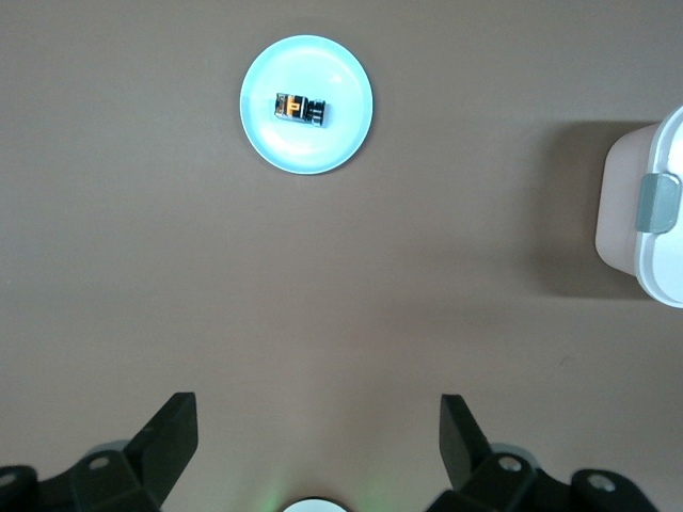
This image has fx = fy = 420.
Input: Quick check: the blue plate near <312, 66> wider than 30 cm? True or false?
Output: false
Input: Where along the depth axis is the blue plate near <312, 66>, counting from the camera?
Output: 57.5 cm
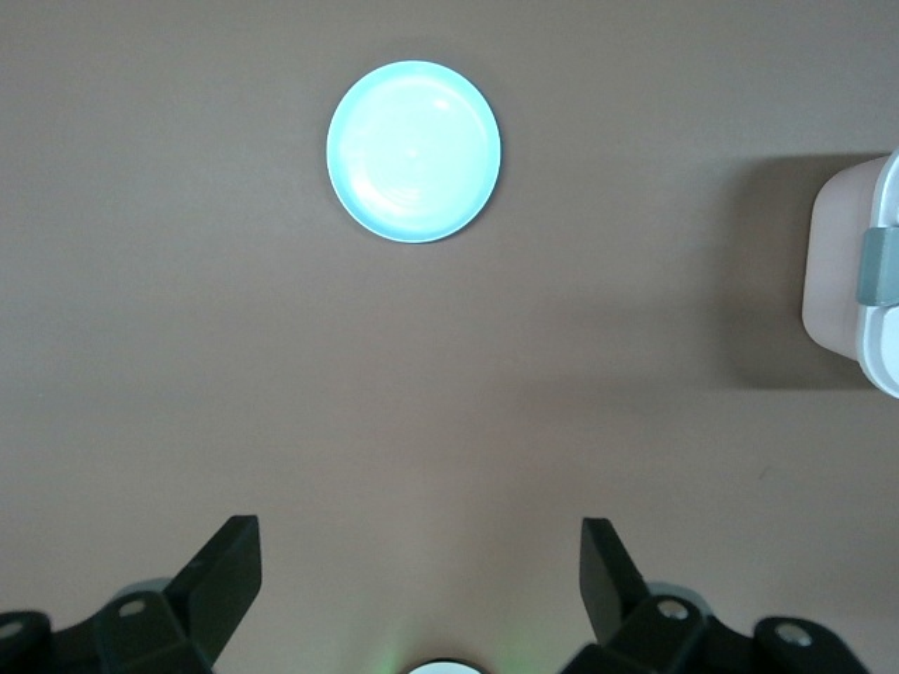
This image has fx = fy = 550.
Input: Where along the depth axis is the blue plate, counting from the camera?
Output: 58.3 cm
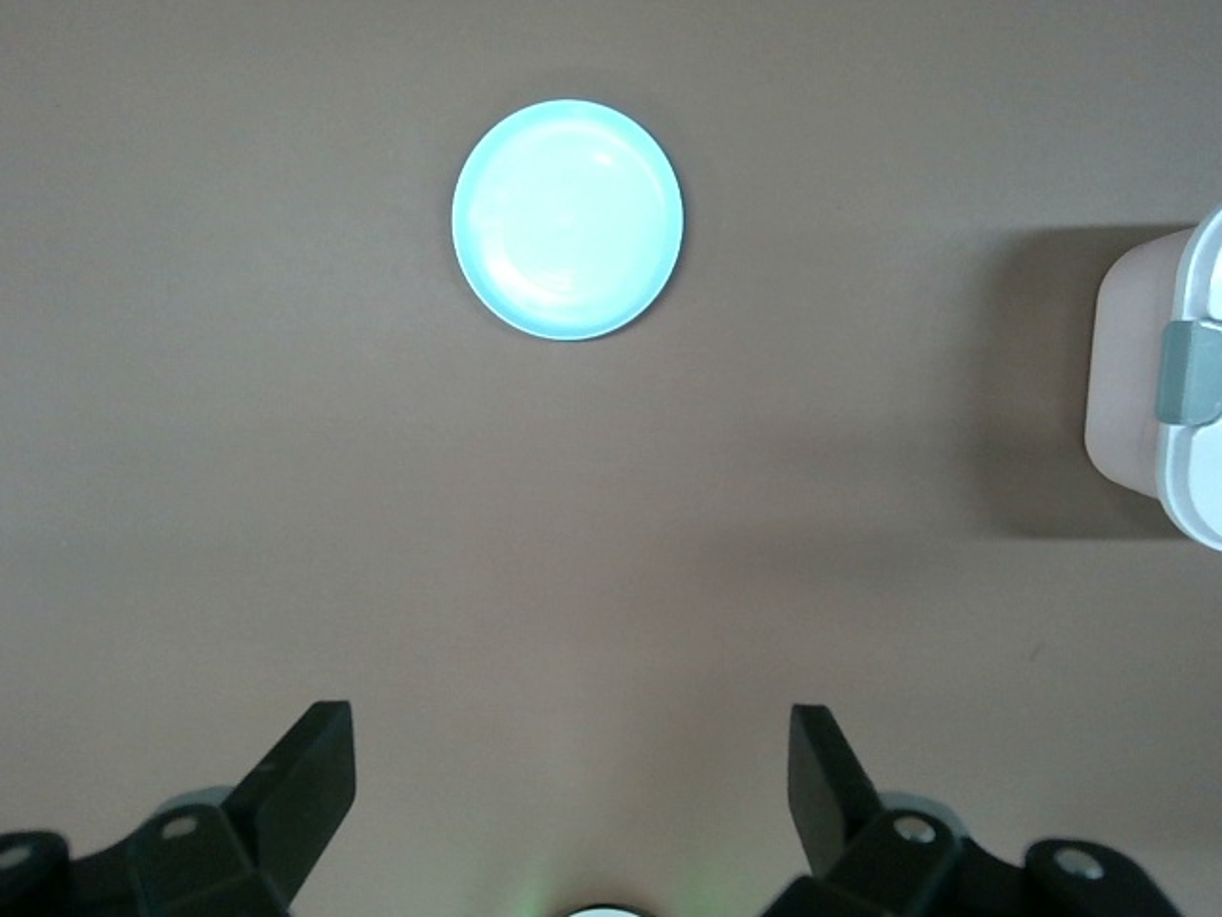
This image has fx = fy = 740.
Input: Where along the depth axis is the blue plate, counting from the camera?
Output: 59.8 cm
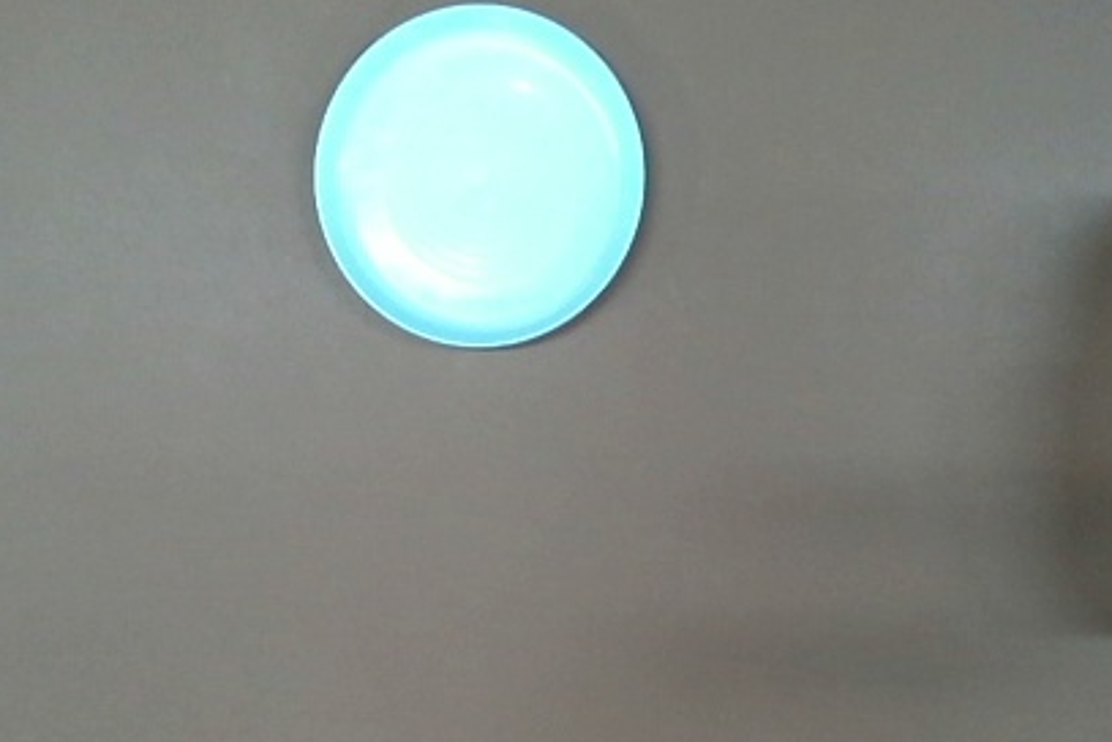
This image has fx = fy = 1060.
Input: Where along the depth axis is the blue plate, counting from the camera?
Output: 59.9 cm
